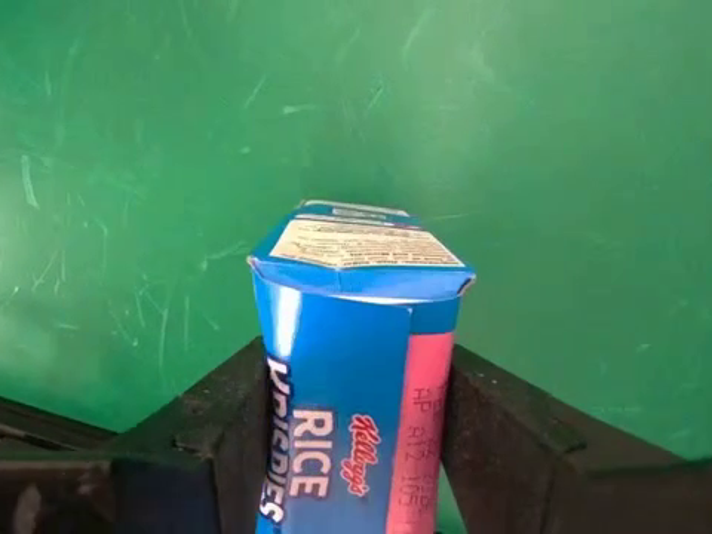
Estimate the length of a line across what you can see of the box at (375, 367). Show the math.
Actual span ≈ 3.2 cm
Opposite edges: (269, 367), (448, 367)
Apparent span = 448 − 269 = 179 px
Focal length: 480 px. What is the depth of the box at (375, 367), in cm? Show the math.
Distance from the camera = focal length × actual span / apparent span = 480 × 3.2 / 179 = 8.6 cm
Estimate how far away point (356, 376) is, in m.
0.084
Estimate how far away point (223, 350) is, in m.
0.227
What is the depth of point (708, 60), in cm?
17.4
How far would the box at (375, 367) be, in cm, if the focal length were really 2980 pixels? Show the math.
Distance from the camera = focal length × actual span / apparent span = 2980 × 3.2 / 179 = 53.3 cm
